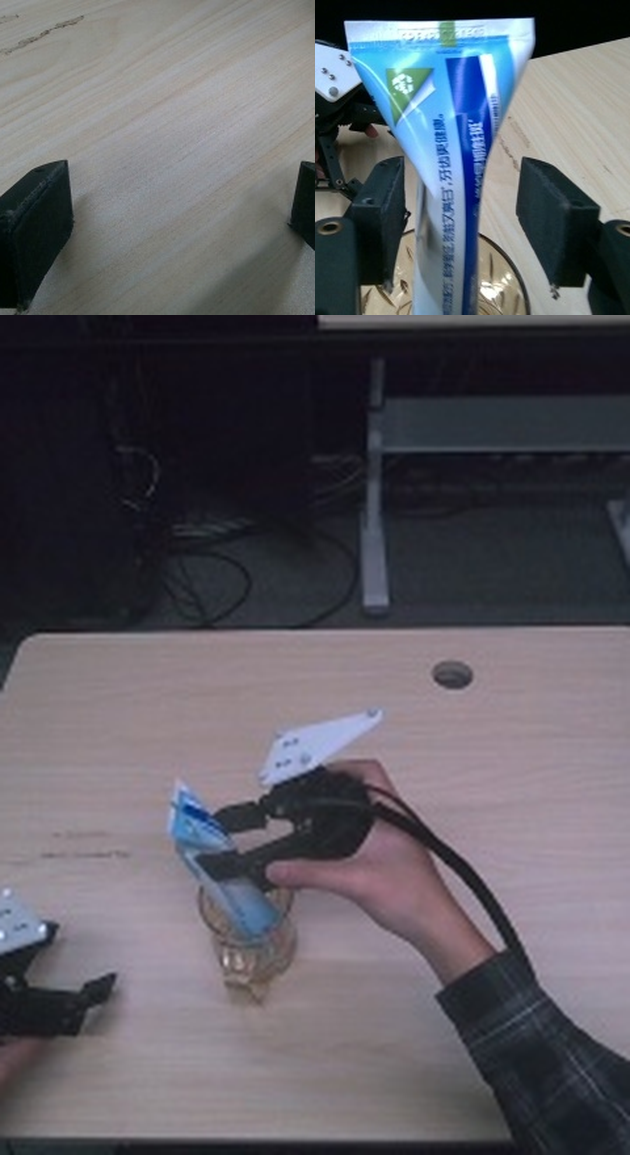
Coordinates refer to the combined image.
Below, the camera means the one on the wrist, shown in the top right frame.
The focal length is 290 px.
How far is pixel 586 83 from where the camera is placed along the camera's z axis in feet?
1.304

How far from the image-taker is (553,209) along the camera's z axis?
0.081m

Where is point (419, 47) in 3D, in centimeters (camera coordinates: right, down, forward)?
(-1.6, -3.4, 8.6)

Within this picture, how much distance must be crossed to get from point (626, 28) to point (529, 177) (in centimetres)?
102.6

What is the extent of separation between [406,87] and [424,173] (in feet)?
0.089

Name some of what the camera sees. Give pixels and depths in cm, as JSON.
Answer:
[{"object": "tube", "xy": [452, 131], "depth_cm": 8.6}]

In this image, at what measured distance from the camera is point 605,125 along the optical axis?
0.341 meters

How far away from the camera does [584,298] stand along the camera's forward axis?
8.53 inches

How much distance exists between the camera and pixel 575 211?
74 millimetres

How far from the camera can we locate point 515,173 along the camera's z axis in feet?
0.976

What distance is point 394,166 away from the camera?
0.093 m

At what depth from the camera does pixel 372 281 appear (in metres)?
0.075

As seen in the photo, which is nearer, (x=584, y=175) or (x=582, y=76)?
(x=584, y=175)

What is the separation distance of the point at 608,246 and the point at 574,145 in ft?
0.878

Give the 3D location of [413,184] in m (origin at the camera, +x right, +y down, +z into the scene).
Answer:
(-0.062, 0.028, 0.295)

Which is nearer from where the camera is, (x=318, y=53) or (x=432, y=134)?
(x=432, y=134)

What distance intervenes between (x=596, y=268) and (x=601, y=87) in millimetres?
363
